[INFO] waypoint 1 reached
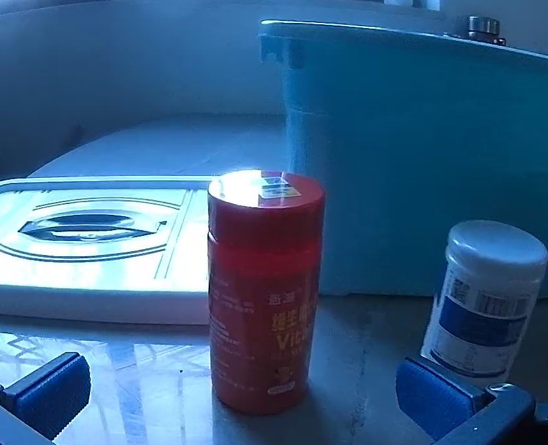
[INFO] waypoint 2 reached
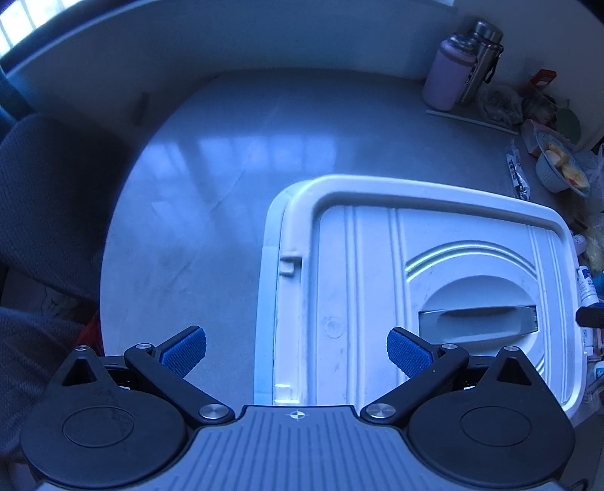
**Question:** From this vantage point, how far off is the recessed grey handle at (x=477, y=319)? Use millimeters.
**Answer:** 181 millimetres from the camera.

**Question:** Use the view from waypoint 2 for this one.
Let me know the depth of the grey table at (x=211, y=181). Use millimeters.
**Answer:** The camera is 425 millimetres from the grey table at (x=211, y=181).

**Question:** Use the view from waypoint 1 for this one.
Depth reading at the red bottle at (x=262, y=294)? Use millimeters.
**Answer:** Its depth is about 191 millimetres.

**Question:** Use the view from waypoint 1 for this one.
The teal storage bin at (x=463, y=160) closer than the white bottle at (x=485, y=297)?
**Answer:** No.

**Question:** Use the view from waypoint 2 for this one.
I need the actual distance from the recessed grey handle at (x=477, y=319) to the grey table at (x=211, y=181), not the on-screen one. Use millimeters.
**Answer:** It's about 406 millimetres.

